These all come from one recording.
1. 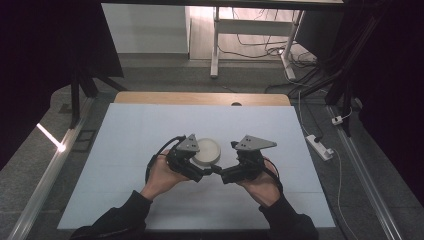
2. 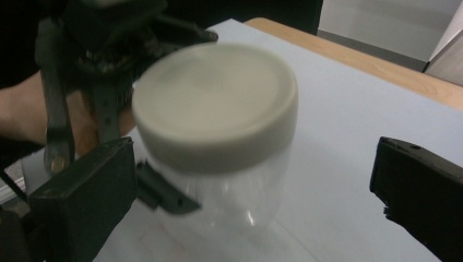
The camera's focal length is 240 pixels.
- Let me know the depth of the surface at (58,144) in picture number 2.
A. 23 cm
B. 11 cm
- B
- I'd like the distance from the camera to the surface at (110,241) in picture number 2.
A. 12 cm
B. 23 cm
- B
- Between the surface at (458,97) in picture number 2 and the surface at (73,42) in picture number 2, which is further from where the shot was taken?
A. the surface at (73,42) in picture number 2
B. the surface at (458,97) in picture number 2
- B
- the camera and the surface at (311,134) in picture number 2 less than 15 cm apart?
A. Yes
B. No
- B
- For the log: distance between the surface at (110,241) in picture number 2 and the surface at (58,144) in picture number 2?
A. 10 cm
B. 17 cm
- B
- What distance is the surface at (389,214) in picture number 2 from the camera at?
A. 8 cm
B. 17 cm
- A
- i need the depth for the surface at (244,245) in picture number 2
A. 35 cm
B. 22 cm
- B
